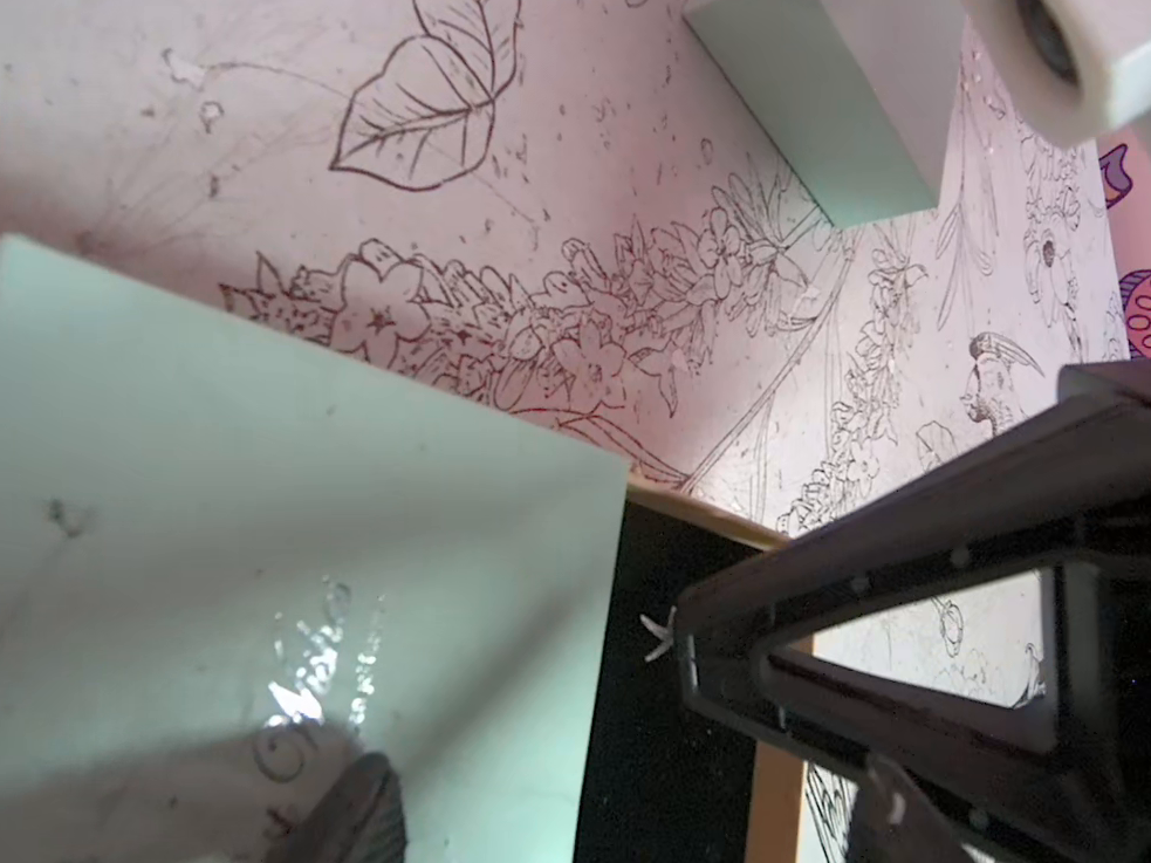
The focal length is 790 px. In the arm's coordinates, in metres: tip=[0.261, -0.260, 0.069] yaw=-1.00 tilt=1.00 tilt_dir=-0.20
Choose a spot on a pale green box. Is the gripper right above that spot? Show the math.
Pale green box: at (153, 618)
Spot straight below the gripper: (505, 763)
Gap right in the picture ≈ -0.046 m
Gap up in the picture ≈ 0.023 m
Picture right, in the arm's axes = (cos(yaw), sin(yaw)) = (cos(-1.00), sin(-1.00)) = (0.540, -0.841)
Picture up, in the arm's axes = (-sin(yaw), cos(yaw)) = (0.841, 0.540)
Move = gap right × picture right + gap up × picture up = -0.046 × (0.540, -0.841) + 0.023 × (0.841, 0.540) = (-0.005, 0.051) m
New position = tip + move = (0.261, -0.260) + (-0.005, 0.051) = (0.256, -0.209) m
Length of the move = √((-0.005)² + 0.051²) = 0.051 m
Lined up (within 0.02 m)? 0.051 ≥ 0.02, so no
